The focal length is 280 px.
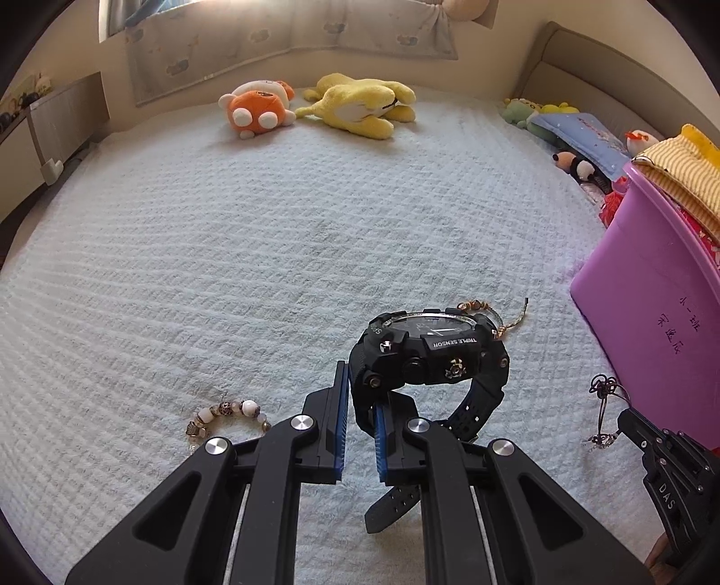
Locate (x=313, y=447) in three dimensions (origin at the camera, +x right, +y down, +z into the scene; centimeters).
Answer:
(-1.3, 4.2, 7.1)

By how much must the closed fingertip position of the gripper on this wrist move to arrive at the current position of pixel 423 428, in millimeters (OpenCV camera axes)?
(19, 4, -55)

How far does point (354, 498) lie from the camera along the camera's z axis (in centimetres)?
14.5

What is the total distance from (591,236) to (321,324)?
1.714 ft

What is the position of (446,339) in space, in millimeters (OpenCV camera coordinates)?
(29, 13, 89)

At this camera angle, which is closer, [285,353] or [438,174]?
[285,353]

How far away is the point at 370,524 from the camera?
0.12 meters

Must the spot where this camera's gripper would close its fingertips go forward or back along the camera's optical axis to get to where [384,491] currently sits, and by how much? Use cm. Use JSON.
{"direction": "forward", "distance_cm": 1.9}

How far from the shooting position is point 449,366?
3.40 inches

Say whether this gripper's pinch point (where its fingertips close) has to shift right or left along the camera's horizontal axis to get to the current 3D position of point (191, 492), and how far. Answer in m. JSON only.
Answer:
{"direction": "left", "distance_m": 0.043}

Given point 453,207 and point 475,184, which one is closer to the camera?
point 453,207

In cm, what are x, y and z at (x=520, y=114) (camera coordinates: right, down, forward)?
(58.7, -68.7, 71.3)

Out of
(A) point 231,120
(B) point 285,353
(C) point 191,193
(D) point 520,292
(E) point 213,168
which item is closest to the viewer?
(B) point 285,353

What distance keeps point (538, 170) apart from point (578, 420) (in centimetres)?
57.7

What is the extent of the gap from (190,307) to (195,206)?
0.512 feet

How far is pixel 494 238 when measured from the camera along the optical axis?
31.4 centimetres

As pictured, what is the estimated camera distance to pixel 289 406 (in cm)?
17.7

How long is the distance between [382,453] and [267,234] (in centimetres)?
25.2

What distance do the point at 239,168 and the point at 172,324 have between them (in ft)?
0.85

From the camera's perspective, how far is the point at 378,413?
8.5 centimetres

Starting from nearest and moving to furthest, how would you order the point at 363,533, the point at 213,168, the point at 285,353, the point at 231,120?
the point at 363,533 → the point at 285,353 → the point at 213,168 → the point at 231,120

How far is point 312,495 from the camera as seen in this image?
144 mm

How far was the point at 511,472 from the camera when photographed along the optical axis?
5.4 cm

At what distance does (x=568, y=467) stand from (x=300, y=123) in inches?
25.72

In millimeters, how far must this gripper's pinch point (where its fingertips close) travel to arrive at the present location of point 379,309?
108

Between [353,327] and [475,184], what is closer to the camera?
[353,327]

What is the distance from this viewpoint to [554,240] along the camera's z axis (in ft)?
1.12
